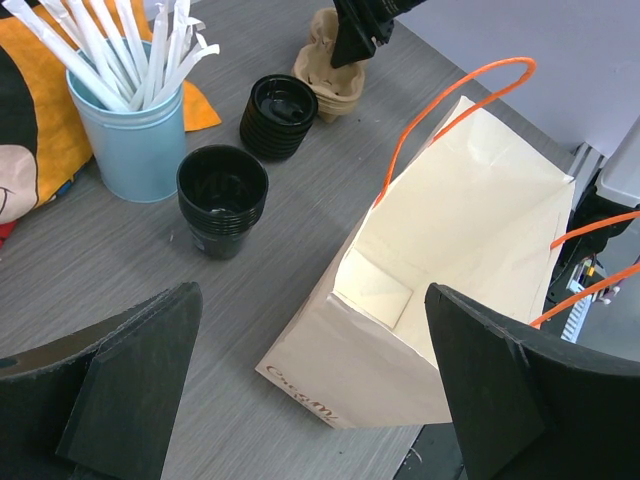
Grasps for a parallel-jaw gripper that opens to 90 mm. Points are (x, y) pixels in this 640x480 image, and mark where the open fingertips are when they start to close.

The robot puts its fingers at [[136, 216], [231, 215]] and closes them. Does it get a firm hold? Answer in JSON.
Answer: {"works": false, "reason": "slips"}

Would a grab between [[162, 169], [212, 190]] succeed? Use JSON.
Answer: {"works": true}

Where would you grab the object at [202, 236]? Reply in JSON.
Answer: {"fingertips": [[175, 216], [266, 218]]}

